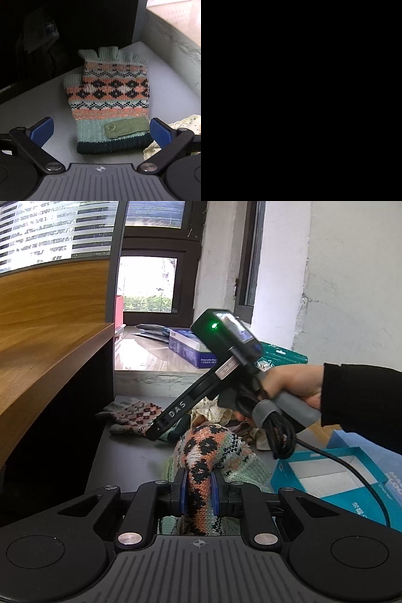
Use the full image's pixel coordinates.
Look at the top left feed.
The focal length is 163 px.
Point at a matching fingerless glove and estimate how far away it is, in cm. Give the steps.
Position in the image: (109, 100)
Endpoints: (68, 102), (149, 97)
Apparent size = sqrt((149 - 68)**2 + (102 - 97)**2) = 81 px
Real size ~ 9.9 cm
Depth = focal length * real size / apparent size = 163 * 9.9 / 81 = 19.9 cm
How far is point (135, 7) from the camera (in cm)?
21.9
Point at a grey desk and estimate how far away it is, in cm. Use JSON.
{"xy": [170, 87], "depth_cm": 22.0}
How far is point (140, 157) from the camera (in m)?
0.160
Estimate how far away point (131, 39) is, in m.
0.268
